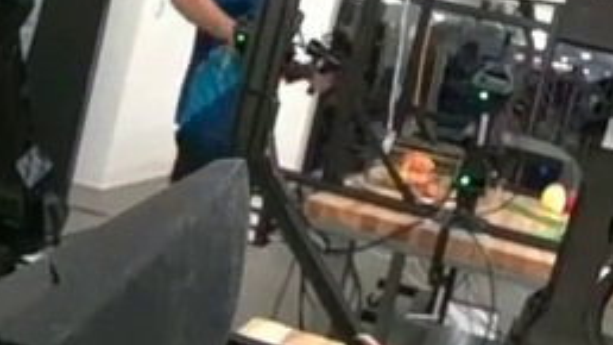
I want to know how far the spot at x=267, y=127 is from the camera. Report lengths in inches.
32.6 in, roughly.
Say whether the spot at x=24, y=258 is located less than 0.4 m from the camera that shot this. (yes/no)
No
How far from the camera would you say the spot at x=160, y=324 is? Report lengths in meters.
Depth: 0.084 m.
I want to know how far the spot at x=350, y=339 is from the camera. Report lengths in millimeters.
816 mm from the camera.
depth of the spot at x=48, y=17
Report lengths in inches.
I'd say 135.2 in.
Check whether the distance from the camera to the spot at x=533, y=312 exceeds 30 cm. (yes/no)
Yes
